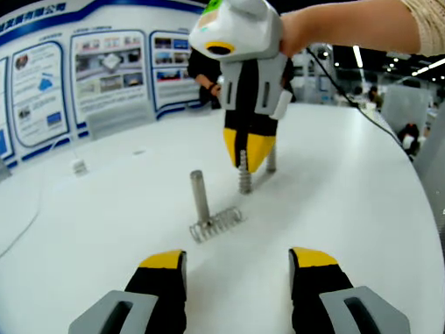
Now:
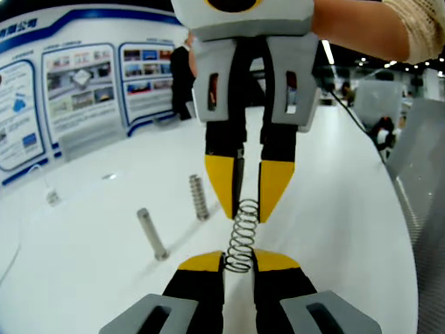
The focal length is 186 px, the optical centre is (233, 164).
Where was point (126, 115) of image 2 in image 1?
[154, 101]
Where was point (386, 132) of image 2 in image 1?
[412, 139]
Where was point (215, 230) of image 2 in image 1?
[258, 203]
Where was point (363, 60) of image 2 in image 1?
[392, 65]
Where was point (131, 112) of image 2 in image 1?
[160, 99]
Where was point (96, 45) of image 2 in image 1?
[127, 31]
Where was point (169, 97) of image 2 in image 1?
[197, 87]
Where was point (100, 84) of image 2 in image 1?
[129, 69]
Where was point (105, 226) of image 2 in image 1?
[139, 195]
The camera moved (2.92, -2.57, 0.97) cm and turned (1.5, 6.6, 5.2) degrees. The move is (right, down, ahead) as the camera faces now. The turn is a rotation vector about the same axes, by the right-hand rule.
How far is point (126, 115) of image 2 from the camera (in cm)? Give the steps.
Match in image 1: (154, 101)
Lens distortion: too large to triangulate
Depth by eye ≈ 192.6 cm
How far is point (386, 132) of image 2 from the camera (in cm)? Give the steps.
Match in image 1: (412, 139)
Lens distortion: too large to triangulate
Depth by eye ≈ 73.6 cm
